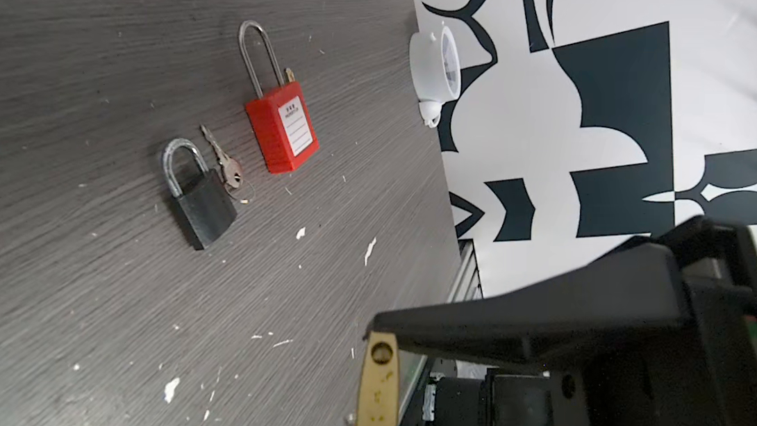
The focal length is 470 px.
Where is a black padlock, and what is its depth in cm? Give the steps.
Location: (207, 213)
Endpoints: (174, 200), (221, 178)
Size in the image = √((221 - 174)² + (200 - 178)²) = 52 px
Actual size ≈ 2.8 cm
Distance from the camera = focal length × actual size / size in the image = 470 × 2.8 / 52 = 25.3 cm
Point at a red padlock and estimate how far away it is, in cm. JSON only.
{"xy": [276, 111], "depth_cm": 28.6}
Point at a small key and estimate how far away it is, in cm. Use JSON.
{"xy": [230, 166], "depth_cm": 27.3}
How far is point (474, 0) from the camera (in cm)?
64.2
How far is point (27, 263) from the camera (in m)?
0.172
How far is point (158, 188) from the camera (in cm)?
22.7
